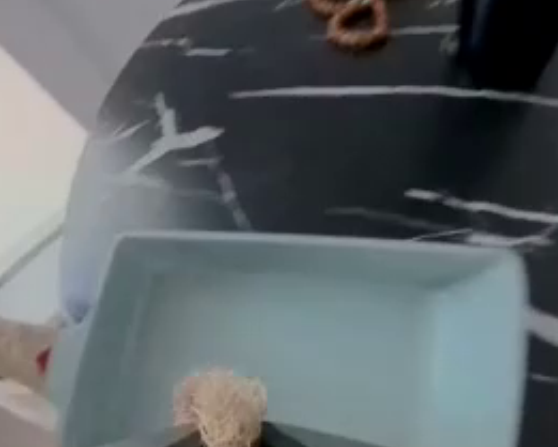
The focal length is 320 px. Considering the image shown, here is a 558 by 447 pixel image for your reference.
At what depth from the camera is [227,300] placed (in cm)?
17.3

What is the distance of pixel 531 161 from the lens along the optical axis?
0.17 meters

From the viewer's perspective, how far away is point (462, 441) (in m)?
0.11

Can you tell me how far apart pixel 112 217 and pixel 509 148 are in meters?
0.28

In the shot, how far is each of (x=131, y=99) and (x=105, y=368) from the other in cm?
25.1

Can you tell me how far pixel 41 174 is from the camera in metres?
0.89

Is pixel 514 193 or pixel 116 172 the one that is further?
pixel 116 172

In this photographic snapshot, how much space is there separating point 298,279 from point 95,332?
114mm

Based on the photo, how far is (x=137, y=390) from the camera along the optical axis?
15.8cm

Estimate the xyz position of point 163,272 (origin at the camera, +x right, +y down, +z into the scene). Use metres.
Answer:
(-0.070, 0.029, 0.187)

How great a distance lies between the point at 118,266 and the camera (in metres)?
0.17

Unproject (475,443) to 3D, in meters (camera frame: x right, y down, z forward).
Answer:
(0.083, 0.086, 0.106)

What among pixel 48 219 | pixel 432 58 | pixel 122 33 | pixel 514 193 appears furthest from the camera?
pixel 48 219

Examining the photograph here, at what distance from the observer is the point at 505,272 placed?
0.12 meters

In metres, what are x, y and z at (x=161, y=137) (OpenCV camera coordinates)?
(-0.094, -0.072, 0.252)

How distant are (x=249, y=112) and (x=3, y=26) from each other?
532mm

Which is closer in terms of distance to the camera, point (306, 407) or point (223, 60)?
point (306, 407)

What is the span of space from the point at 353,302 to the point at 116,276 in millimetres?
130

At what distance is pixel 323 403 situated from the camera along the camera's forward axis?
5.51 inches

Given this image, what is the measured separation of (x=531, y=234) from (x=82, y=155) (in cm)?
35.0

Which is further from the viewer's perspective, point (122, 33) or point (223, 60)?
point (122, 33)

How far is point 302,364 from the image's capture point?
0.15 meters

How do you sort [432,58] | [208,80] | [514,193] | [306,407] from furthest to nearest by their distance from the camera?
[208,80], [432,58], [514,193], [306,407]
